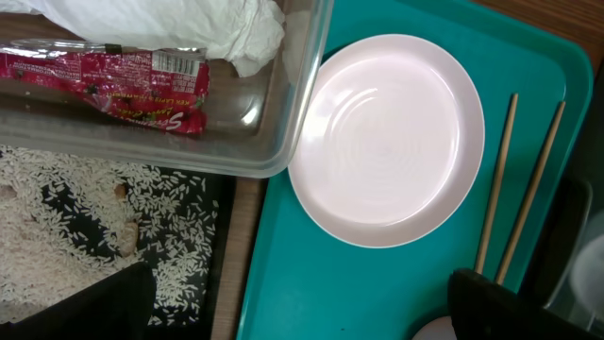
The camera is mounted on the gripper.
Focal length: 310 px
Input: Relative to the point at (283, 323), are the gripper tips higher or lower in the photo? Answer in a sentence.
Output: In the photo, the gripper tips appear higher than the point at (283, 323).
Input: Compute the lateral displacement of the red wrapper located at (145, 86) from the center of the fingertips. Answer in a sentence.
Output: Laterally, the red wrapper located at (145, 86) lies away from the gripper tips by 0.116 metres to the left.
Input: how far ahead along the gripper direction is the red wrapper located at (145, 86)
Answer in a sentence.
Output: Along the tool axis, the red wrapper located at (145, 86) sits beyond the tool tip by 0.159 metres.
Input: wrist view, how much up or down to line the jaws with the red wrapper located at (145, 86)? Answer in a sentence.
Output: Aligning the fingers with the red wrapper located at (145, 86), as seen in the wrist camera, takes a vertical move of 0.029 metres up.
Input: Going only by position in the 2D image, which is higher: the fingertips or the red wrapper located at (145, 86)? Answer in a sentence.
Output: The red wrapper located at (145, 86) is higher in the 2D image.
